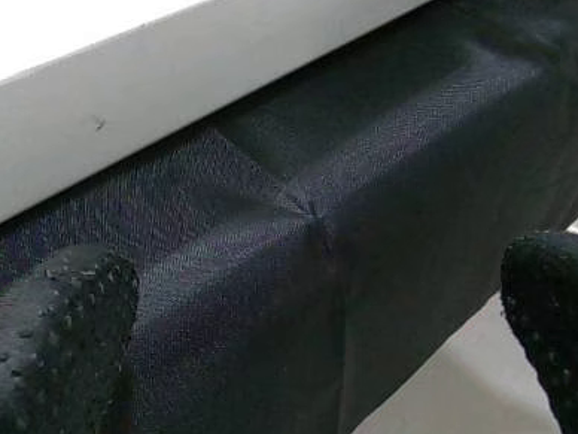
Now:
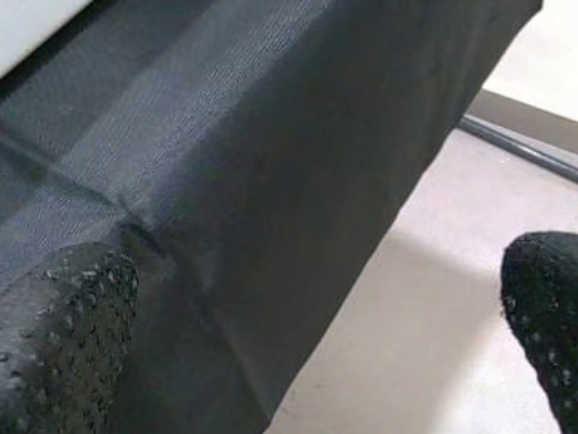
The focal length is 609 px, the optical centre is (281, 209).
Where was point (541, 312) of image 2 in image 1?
on the gripper
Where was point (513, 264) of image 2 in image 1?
on the gripper
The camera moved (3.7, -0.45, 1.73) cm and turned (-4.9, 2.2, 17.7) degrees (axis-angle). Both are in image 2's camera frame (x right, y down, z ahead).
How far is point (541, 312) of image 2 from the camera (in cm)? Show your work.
Match in image 1: it moves with the camera, so can't triangulate
Estimated depth ≈ 8.9 cm
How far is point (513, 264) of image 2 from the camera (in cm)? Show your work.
Match in image 1: it moves with the camera, so can't triangulate
Estimated depth ≈ 9.6 cm
